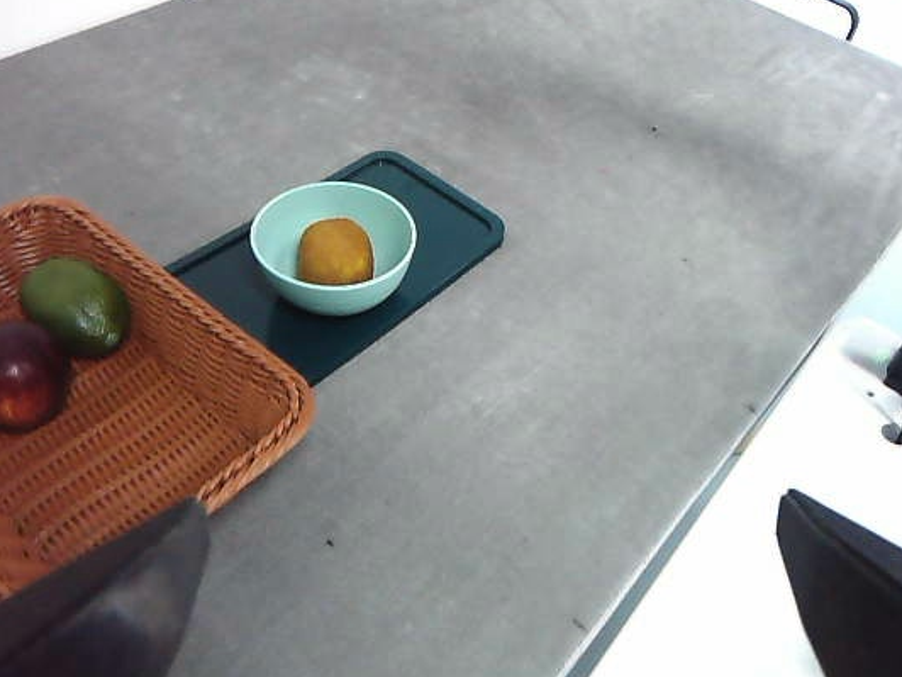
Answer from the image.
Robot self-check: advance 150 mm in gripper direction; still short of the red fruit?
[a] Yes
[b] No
[a]
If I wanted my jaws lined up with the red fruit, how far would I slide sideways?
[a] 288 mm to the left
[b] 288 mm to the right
[a]
